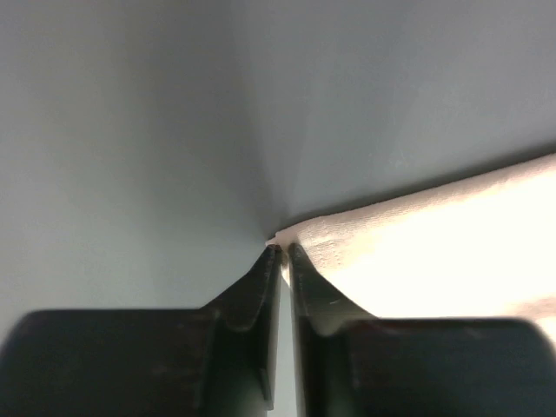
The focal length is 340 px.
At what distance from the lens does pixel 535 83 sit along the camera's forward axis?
11.3cm

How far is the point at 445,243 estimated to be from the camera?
0.153m

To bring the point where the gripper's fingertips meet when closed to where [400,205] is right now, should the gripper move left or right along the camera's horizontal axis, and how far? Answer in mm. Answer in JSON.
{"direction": "right", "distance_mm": 48}

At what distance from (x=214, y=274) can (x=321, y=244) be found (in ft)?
0.192

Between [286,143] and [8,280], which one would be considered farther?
[8,280]

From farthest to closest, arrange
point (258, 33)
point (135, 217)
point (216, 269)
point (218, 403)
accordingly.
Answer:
point (216, 269)
point (135, 217)
point (258, 33)
point (218, 403)

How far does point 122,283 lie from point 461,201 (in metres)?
0.167

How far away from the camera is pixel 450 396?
0.096 feet

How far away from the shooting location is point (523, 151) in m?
0.129

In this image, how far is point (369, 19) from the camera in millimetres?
101

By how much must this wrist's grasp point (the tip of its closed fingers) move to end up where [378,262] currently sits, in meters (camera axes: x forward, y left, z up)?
(0.007, -0.043, -0.006)

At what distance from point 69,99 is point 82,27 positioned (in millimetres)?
25

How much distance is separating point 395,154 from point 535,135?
0.169 ft

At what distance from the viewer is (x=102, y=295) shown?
0.182 m

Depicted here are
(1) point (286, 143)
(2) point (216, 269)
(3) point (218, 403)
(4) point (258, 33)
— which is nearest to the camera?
(3) point (218, 403)

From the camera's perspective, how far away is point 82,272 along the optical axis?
0.170 meters

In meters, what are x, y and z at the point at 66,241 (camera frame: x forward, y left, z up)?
(0.157, 0.101, -0.015)

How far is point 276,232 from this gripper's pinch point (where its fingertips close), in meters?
0.010

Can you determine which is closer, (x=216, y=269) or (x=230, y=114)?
(x=230, y=114)

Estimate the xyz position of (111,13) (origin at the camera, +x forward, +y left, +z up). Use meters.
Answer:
(0.099, 0.051, 0.058)

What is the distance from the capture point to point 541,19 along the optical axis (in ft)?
0.333

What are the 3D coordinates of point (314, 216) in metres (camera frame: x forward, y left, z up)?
(0.148, -0.014, -0.003)

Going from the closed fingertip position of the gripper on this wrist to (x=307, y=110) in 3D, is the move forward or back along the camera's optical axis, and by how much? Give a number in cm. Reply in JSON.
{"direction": "back", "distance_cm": 3.1}

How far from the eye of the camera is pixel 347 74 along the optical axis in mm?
111

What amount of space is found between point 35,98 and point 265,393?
4.73 inches

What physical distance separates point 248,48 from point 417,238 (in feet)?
0.343

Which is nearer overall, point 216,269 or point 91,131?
point 91,131
